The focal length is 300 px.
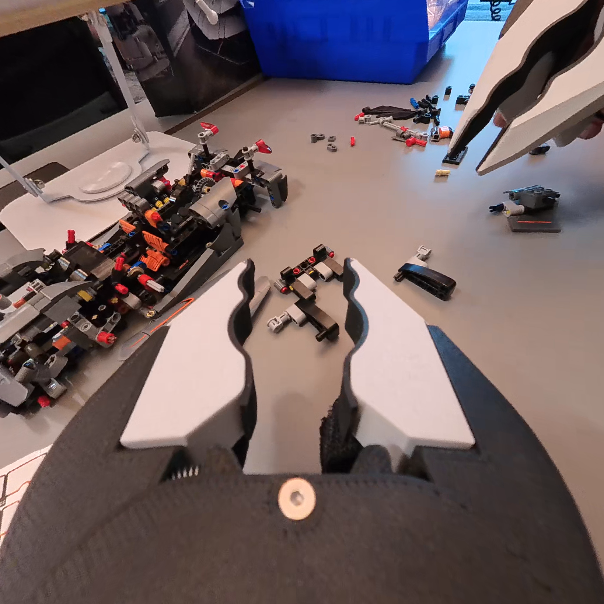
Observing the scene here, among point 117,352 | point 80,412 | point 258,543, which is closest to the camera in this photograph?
point 258,543

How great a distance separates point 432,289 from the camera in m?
0.210

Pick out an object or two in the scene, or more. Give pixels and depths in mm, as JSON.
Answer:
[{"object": "grey table", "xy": [302, 376], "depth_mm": 188}, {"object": "blue bin", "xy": [359, 23], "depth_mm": 384}, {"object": "small build", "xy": [531, 207], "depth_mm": 232}]

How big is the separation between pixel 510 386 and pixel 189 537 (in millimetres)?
182

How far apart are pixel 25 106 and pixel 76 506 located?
131.1 cm

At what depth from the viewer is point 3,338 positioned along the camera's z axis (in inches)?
6.55

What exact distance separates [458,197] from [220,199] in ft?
0.685

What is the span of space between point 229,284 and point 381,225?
0.185 meters

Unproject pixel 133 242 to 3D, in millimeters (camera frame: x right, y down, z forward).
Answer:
(-126, -46, 221)

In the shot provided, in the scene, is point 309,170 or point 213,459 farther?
point 309,170

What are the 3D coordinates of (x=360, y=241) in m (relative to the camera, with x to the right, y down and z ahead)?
(0.050, -0.052, 0.249)

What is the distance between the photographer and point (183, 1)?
1.247 feet

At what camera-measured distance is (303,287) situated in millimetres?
217

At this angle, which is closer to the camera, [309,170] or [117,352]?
[117,352]

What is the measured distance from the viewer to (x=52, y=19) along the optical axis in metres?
0.230

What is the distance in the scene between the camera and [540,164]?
0.277 meters

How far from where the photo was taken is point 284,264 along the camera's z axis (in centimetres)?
24.5

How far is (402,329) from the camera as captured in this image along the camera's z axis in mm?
91
